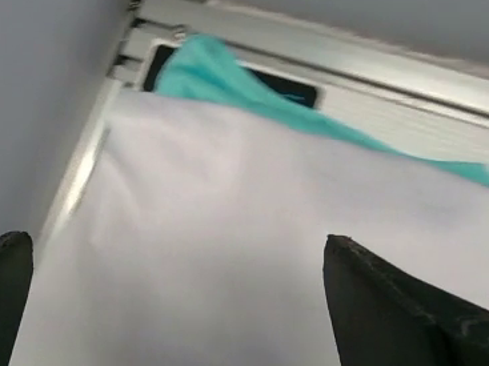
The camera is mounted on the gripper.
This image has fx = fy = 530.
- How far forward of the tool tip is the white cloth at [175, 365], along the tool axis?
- 14 mm from the fingertips.
